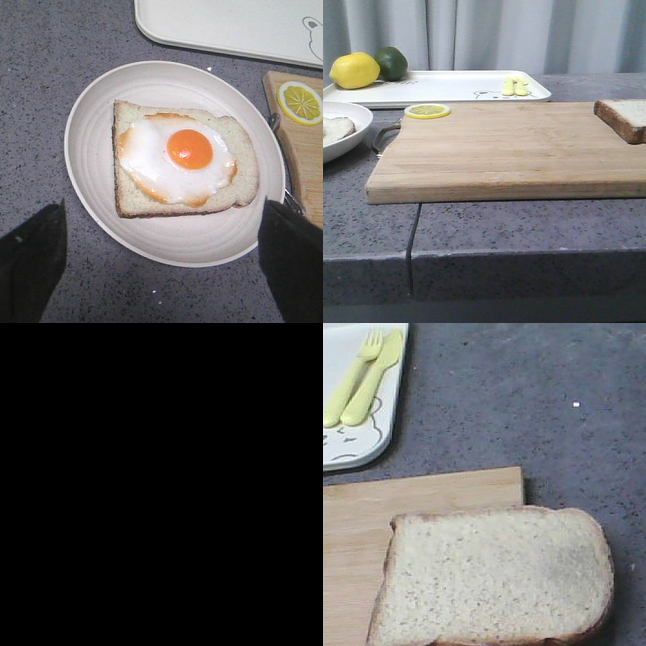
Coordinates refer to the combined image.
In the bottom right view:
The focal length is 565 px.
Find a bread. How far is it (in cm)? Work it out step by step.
Pixel: (491, 586)
Edge pixels: (378, 593), (614, 581)
Apparent size = sqrt((614 - 378)**2 + (593 - 581)**2) = 236 px
Real size ~ 13.6 cm
Depth = focal length * real size / apparent size = 565 * 13.6 / 236 = 32.6 cm
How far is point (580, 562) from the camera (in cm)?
32.4
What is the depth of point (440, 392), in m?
0.53
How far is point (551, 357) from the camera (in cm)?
53.7
